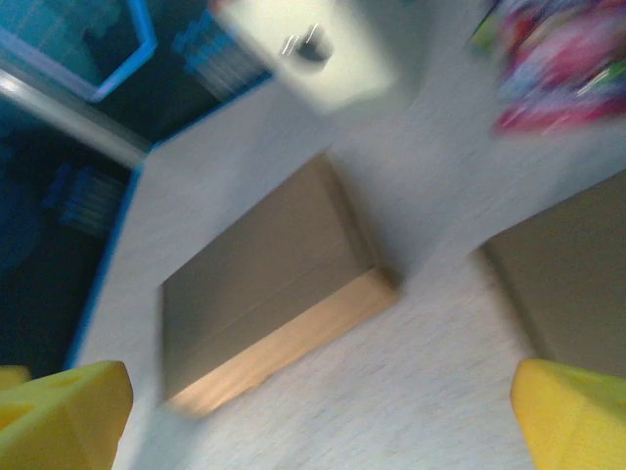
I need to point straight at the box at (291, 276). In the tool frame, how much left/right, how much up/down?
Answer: left by 23 millimetres, down by 114 millimetres
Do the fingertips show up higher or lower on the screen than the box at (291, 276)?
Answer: lower
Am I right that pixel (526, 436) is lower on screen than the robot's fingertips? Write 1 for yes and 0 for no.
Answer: 1
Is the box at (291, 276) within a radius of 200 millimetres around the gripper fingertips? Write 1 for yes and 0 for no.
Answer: 0
